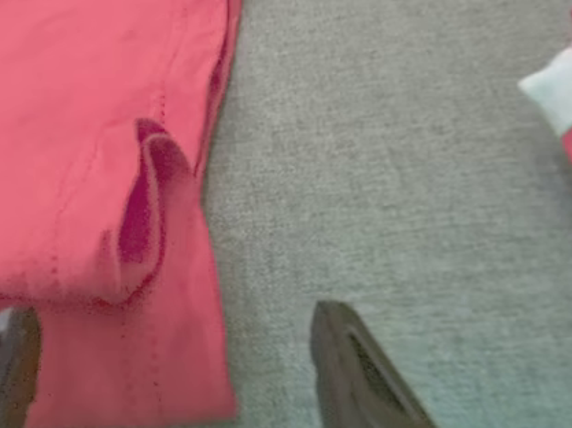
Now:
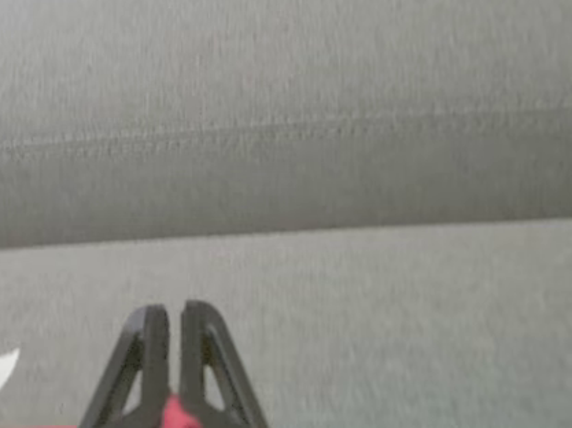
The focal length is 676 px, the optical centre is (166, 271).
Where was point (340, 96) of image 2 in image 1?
out of view
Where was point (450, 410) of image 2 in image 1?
out of view
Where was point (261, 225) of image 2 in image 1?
out of view
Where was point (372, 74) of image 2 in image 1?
out of view
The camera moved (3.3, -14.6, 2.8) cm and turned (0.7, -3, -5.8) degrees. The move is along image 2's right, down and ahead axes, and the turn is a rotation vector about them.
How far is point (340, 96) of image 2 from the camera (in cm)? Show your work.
In image 1: out of view, so can't triangulate
Depth by eye ≈ 34.6 cm
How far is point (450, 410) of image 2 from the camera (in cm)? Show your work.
In image 1: out of view, so can't triangulate
Depth by eye ≈ 19.3 cm
